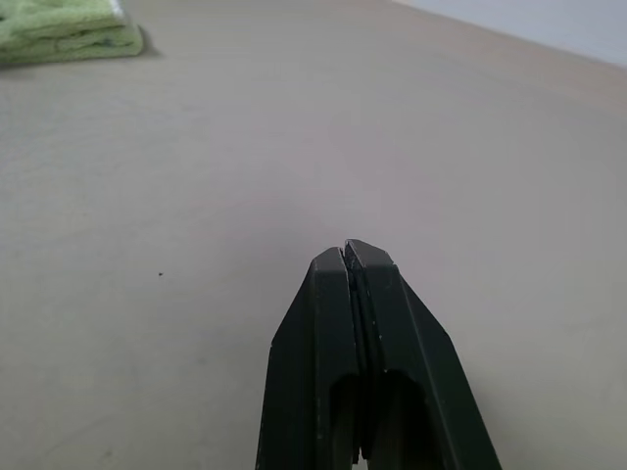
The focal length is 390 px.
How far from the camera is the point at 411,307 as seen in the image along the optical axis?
2.67 inches

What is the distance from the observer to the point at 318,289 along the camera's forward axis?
0.072m

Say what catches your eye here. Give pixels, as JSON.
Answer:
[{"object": "towel", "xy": [64, 29]}]

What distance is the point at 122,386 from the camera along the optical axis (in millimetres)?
136

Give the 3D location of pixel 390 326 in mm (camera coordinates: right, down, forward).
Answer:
(13, 15, 63)

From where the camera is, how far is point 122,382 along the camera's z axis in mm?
138

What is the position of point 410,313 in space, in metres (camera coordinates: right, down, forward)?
(0.018, 0.014, 0.066)

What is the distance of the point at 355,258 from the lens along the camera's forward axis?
8.1cm

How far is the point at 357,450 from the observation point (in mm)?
64

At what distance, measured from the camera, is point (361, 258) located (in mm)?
79

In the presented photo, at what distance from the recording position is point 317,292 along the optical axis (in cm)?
7.1

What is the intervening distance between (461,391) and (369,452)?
2.0 centimetres
